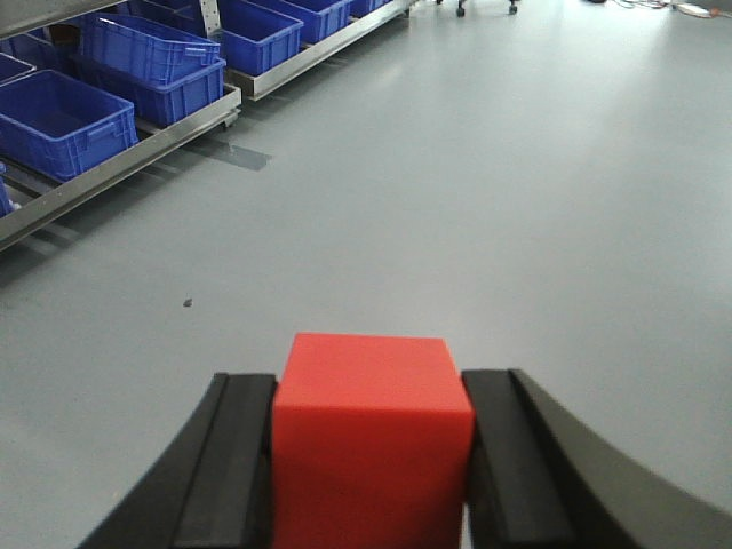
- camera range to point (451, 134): 239 cm
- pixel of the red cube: (368, 447)
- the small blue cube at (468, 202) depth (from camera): small blue cube not visible
